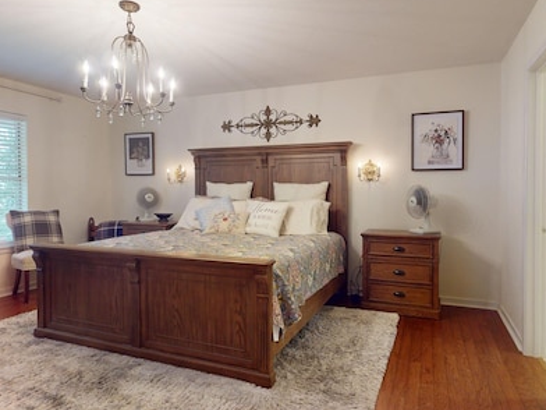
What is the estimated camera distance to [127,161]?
5504 mm

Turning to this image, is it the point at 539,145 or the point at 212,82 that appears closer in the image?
the point at 539,145

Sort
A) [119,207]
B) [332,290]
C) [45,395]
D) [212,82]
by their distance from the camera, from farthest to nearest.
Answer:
1. [119,207]
2. [212,82]
3. [332,290]
4. [45,395]

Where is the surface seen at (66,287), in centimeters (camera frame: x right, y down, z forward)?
(-157, 63, 292)

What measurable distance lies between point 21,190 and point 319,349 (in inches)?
155

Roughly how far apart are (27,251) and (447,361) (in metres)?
4.18

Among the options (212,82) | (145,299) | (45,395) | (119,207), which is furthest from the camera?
(119,207)

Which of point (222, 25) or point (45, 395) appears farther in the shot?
point (222, 25)

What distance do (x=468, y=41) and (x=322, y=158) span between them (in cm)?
180

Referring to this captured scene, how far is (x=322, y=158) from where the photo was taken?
4.28 meters

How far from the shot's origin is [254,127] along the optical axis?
15.5ft

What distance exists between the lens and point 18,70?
391 centimetres

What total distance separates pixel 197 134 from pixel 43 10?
2.61 meters

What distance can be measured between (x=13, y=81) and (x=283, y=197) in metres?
3.33

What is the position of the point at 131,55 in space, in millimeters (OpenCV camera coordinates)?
(-1269, -1348, 3390)

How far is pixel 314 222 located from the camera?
3815 millimetres

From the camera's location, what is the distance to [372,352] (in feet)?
8.96

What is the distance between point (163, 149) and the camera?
528 cm

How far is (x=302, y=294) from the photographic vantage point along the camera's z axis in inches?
108

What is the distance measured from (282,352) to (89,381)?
1244 millimetres

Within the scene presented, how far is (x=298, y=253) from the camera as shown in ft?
9.47

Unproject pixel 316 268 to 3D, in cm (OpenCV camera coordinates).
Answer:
(36, 52, 312)

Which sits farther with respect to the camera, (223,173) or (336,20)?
(223,173)
